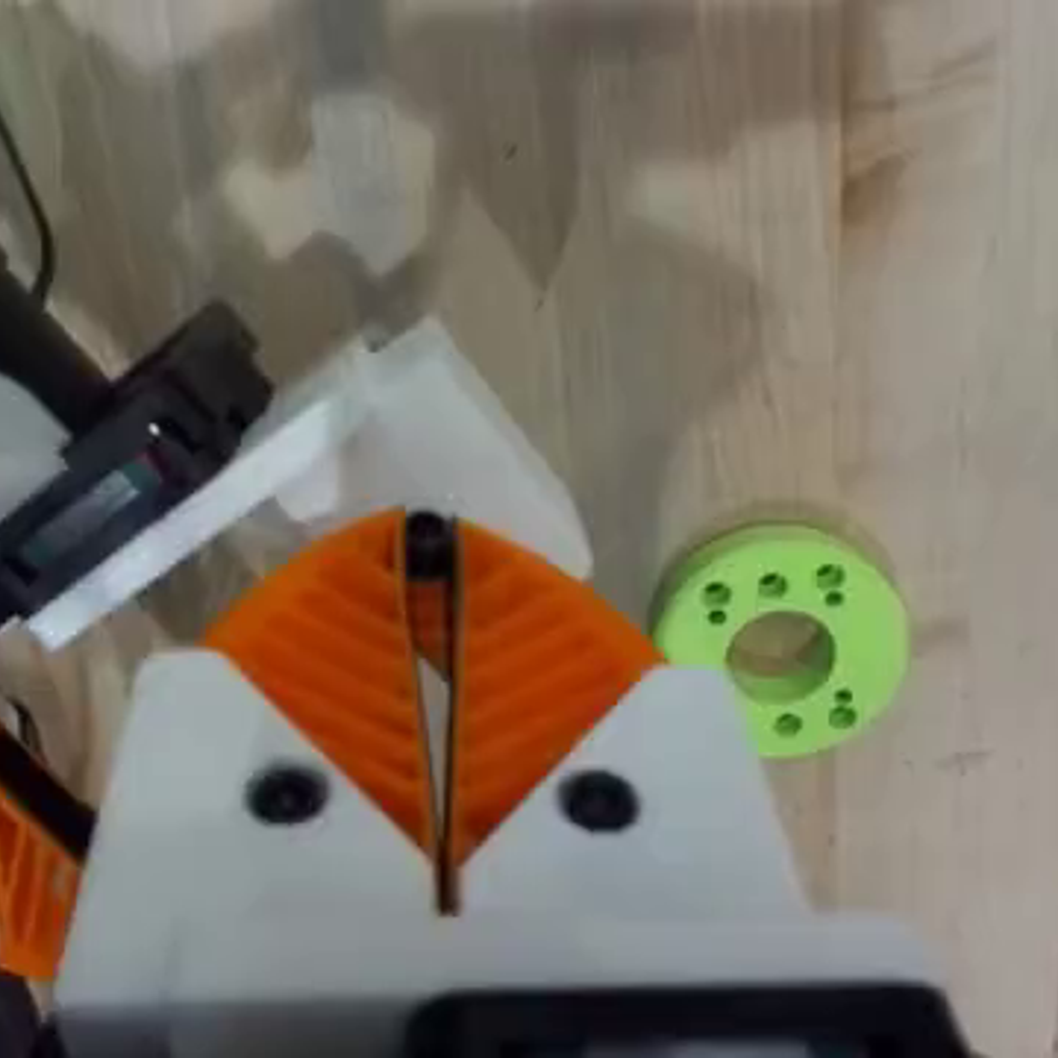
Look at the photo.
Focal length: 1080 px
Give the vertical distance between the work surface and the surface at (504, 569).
8.7 inches
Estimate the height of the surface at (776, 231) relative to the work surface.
0.0 inches
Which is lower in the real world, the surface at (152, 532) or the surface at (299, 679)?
The surface at (152, 532)
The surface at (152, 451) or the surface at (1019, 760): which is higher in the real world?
The surface at (152, 451)
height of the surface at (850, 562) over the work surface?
0.7 inches
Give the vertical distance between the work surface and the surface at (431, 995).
11.8 inches
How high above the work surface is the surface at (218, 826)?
10.8 inches
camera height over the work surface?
14.1 inches
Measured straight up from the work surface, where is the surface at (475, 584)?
8.8 inches
